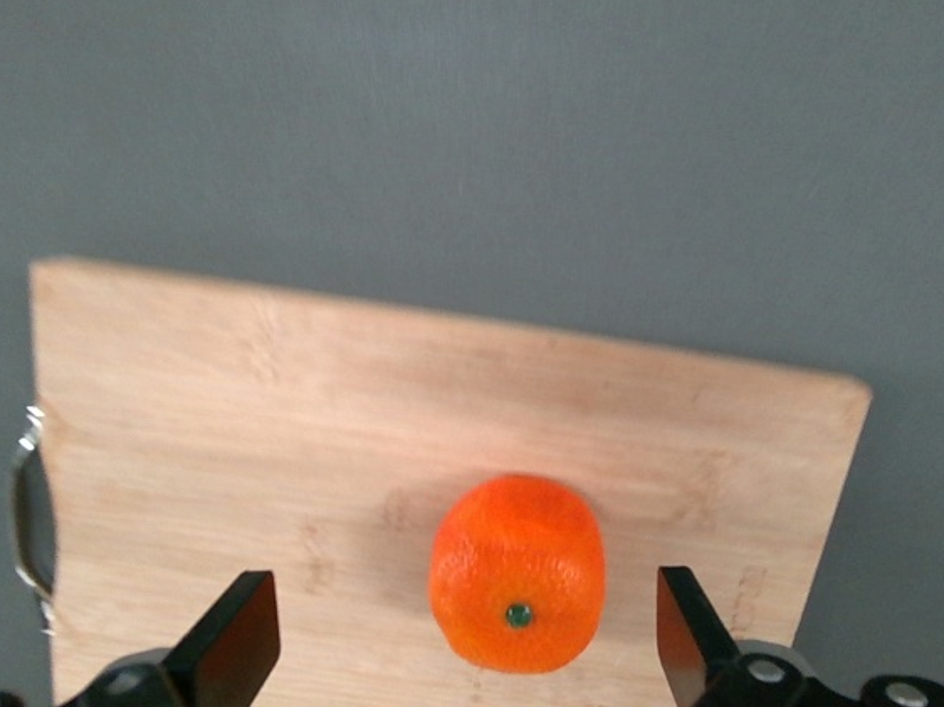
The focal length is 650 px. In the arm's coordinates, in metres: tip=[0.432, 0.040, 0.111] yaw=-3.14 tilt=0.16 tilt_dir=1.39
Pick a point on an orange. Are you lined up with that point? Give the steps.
Orange: pixel (518, 566)
Spot straight below the gripper: (492, 455)
Offset right in the image ≈ 0.011 m
Offset up in the image ≈ -0.021 m
Image right, in the arm's axes = (cos(yaw), sin(yaw)) = (cos(-3.14), sin(-3.14)) = (-1.000, -0.002)
Image up, in the arm's axes = (-sin(yaw), cos(yaw)) = (0.002, -1.000)
Move = offset right × image right + offset up × image up = 0.011 × (-1.000, -0.002) + (-0.021) × (0.002, -1.000) = (-0.011, 0.021) m
Target = tip + move = (0.432, 0.040) + (-0.011, 0.021) = (0.421, 0.061) m
Length of the move = √((-0.011)² + 0.021²) = 0.024 m
Lined up (within 0.02 m)? 0.024 ≥ 0.02, so no
